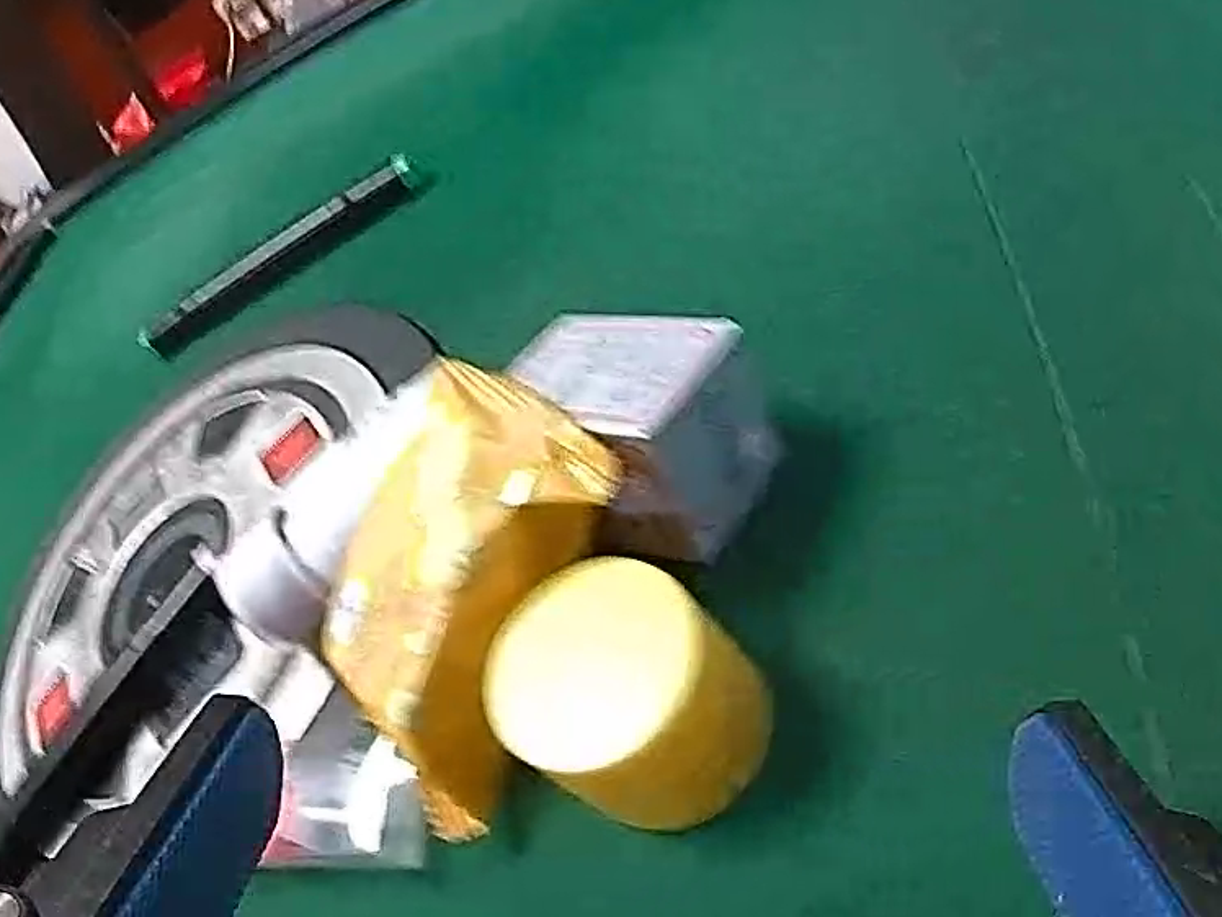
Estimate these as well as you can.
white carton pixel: (659, 394)
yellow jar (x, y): (624, 688)
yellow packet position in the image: (461, 558)
